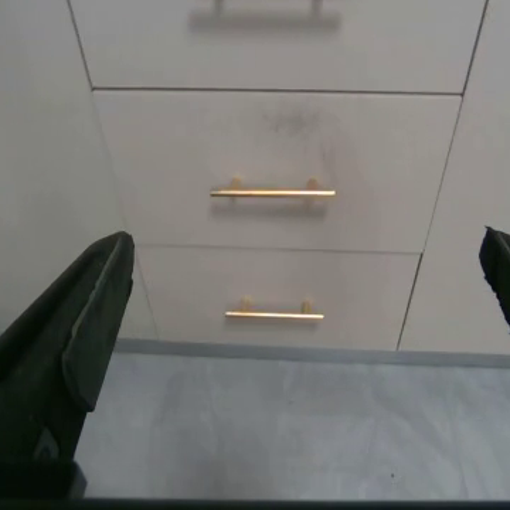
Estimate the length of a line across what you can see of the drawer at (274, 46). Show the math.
Physical span ≈ 41.7 cm
Edges: (82, 46), (472, 46)
Span in pixels = 472 - 82 = 390 px
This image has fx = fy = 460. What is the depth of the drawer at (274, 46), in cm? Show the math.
Distance from the camera = focal length * physical span / span in pixels = 460 * 41.7 / 390 = 49.2 cm
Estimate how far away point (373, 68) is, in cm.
50.6
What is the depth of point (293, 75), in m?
0.515
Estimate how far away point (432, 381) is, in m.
0.844
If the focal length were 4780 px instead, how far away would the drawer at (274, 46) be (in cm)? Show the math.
Distance from the camera = focal length * physical span / span in pixels = 4780 * 41.7 / 390 = 511.1 cm
